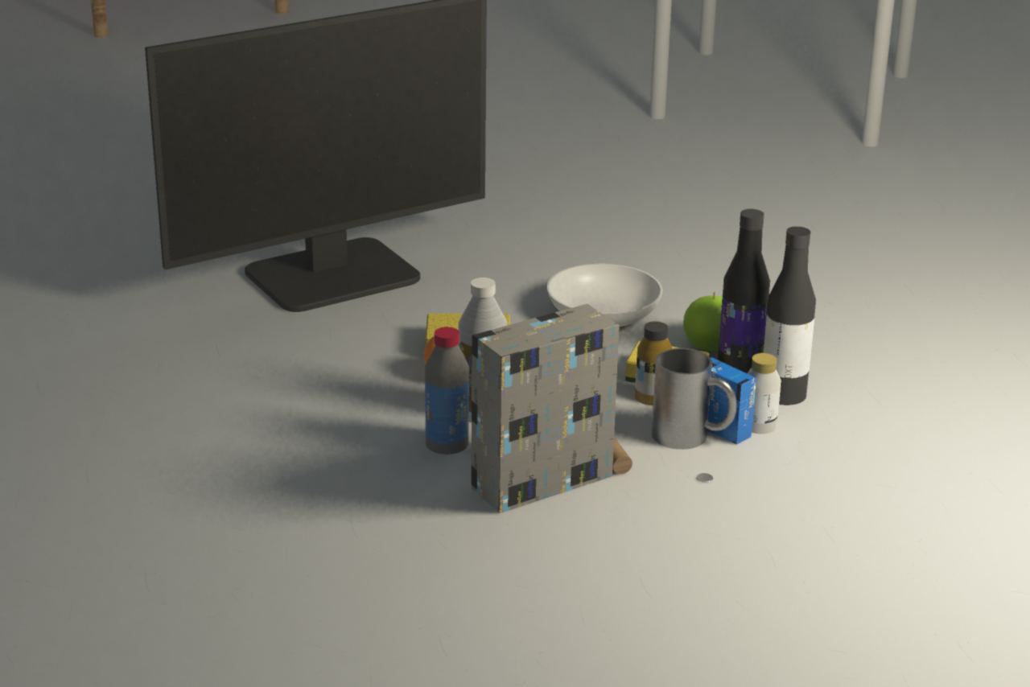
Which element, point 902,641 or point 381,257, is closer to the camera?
point 902,641

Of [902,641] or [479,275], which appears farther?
[479,275]

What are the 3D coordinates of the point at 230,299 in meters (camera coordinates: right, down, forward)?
(-0.403, -0.062, 2.608)

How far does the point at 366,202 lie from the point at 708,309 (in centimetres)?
53.8

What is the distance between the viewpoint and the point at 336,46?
8.283 ft

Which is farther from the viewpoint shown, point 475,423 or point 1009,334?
point 1009,334

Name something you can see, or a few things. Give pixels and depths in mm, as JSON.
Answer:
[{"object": "bottle", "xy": [744, 297], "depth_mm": 2348}, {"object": "monitor", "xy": [318, 142], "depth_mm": 2571}]

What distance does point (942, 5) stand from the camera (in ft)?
12.843

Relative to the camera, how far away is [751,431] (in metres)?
2.281

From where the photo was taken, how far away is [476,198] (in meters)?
2.756

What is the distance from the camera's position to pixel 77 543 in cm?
205.6

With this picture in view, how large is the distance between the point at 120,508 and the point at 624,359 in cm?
71.3

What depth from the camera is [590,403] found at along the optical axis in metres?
2.129

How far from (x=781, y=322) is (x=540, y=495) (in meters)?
0.402

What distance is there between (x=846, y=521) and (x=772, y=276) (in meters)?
0.659

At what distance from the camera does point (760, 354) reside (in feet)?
7.482

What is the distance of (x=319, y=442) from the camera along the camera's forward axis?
2261mm

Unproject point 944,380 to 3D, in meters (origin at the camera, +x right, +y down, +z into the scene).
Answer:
(0.566, 0.049, 2.425)
